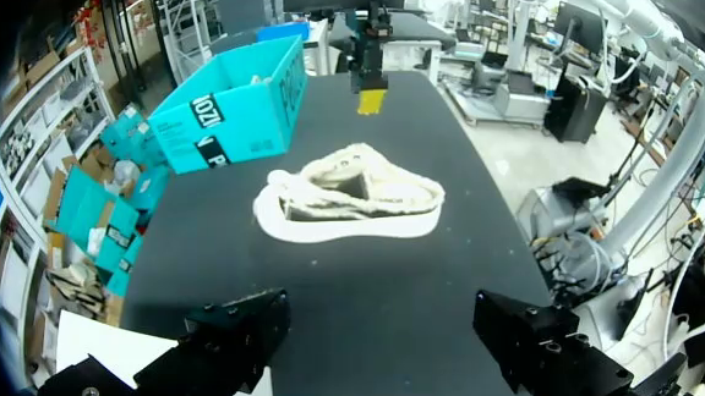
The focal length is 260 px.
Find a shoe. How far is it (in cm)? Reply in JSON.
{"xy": [355, 203], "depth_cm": 28.8}
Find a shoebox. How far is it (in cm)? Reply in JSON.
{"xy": [233, 113], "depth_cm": 38.5}
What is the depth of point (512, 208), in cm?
135.6
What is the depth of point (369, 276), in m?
0.32
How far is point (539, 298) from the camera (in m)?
0.29
